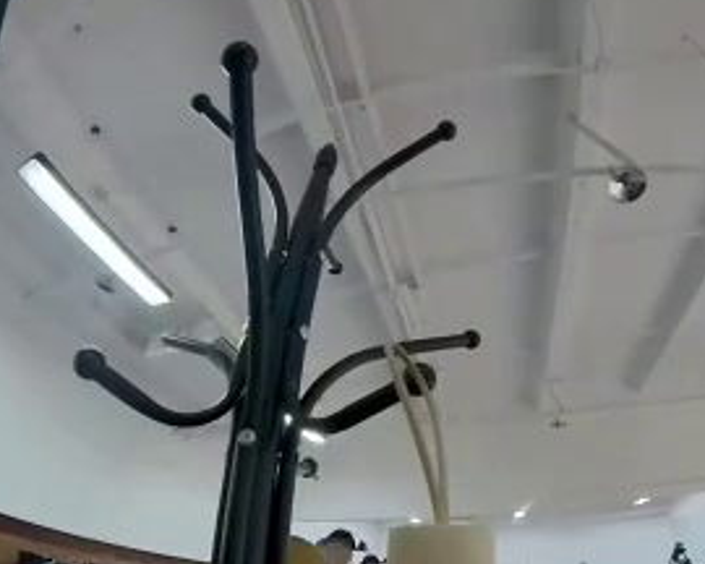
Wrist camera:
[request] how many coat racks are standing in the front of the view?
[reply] there is one coat rack.
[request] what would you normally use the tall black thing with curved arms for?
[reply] hanging coats and hats
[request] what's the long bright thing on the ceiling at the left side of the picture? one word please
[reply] light
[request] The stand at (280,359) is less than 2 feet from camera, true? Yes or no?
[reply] yes
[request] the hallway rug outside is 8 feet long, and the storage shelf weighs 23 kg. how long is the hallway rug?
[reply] the hallway rug is 8 feet long.
